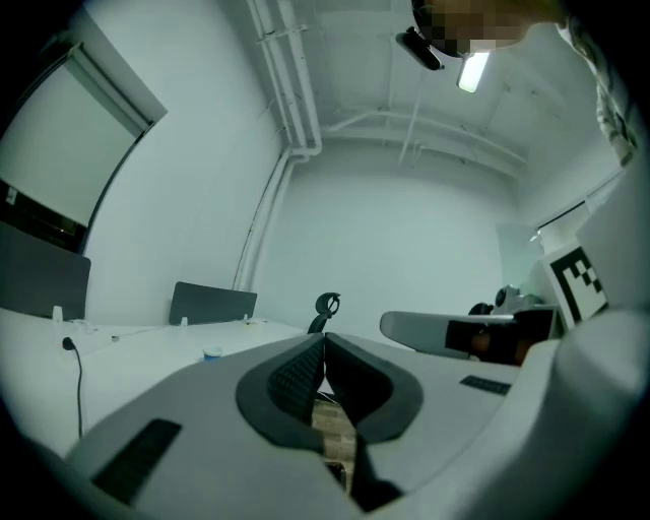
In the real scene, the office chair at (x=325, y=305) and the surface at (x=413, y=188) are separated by 182.1 centimetres, point to point.
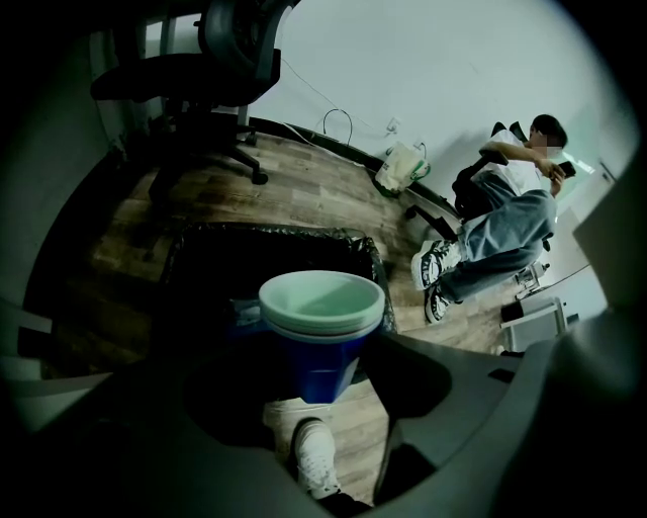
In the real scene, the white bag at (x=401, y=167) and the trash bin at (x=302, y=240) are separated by 92.5 centimetres, point to point.
